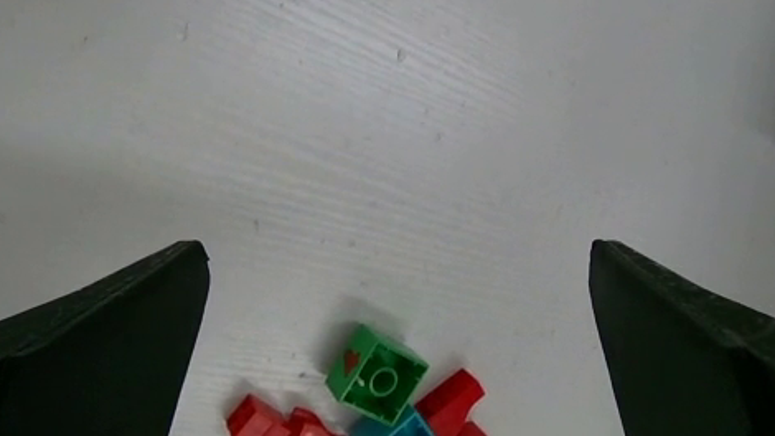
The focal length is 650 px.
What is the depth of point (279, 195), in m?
0.268
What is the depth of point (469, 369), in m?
0.328
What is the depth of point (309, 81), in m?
0.265
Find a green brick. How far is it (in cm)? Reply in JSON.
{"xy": [375, 377], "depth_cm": 28.9}
